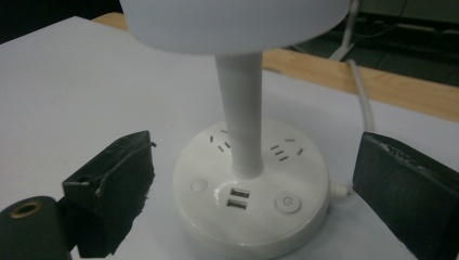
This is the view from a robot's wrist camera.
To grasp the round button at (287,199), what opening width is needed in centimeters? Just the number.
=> 1.6
